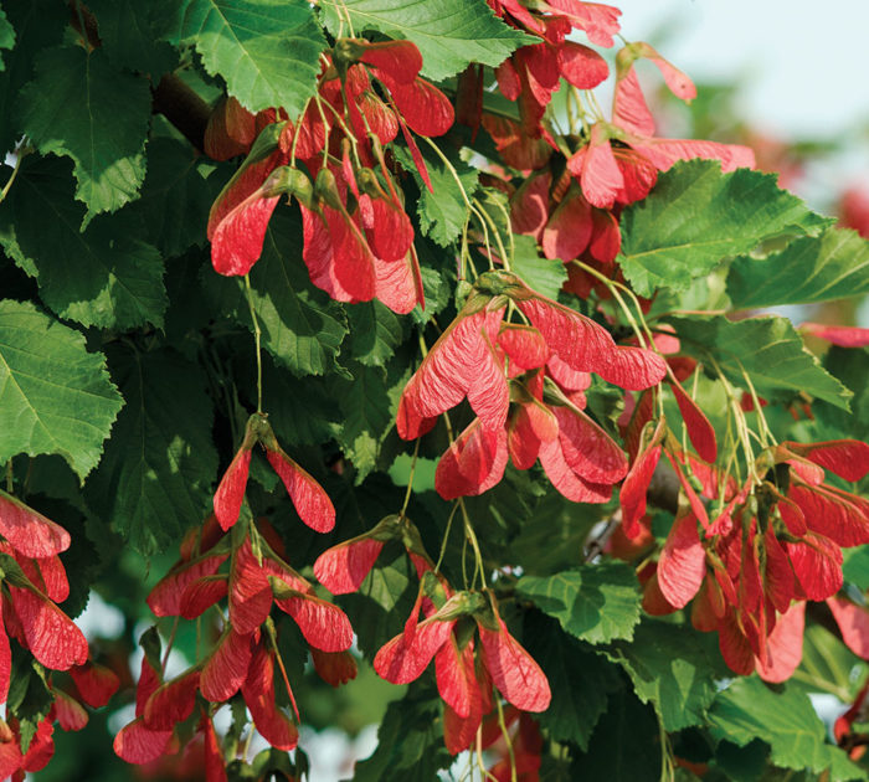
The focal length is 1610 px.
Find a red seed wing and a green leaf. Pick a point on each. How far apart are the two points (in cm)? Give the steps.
Red seed wing: at (454, 375), depth ≈ 25.9 cm
Green leaf: at (704, 222), depth ≈ 33.7 cm
Gap in the image plane ≈ 6.2 cm
Depth gap = 33.7 − 25.9 = 7.8 cm
Distance = √(gap in the image plane² + depth gap²) = √(6.2² + 7.8²) = 10.0 cm
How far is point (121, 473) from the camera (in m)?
0.295
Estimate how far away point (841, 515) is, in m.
0.295
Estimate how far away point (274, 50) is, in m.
0.256
